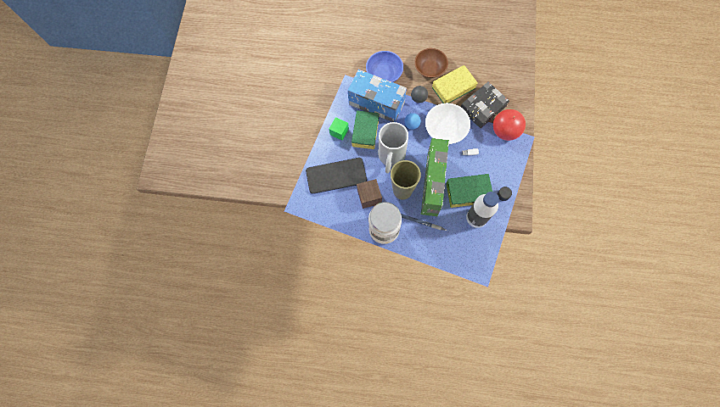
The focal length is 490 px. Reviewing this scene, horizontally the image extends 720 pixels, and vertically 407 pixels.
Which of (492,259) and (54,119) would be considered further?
(54,119)

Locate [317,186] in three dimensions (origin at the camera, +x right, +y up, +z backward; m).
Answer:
(-0.103, 0.040, -1.171)

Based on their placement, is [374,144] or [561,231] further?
[561,231]

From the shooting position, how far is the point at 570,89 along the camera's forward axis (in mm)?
2256

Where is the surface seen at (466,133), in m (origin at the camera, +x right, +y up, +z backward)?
(0.257, 0.169, -1.178)

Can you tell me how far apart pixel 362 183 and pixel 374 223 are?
0.13m

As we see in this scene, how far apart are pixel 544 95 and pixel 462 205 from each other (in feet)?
4.46

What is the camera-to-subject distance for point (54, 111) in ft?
7.53

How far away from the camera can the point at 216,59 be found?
1292 millimetres

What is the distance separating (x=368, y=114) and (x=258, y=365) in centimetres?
121.2

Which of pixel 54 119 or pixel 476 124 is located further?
pixel 54 119

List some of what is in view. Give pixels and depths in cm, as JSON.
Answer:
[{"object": "cup", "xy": [404, 178], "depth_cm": 115.4}, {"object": "jar", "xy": [385, 222], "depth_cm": 103.1}, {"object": "box", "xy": [435, 177], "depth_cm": 108.3}, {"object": "cube", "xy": [339, 128], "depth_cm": 118.5}]

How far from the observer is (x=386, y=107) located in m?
1.17

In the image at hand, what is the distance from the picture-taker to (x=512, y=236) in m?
2.06

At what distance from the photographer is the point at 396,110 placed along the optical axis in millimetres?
1160

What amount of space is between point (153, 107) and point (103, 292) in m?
0.87

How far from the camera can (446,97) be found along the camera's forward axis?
120.9 cm

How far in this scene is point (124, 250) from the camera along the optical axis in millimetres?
2088
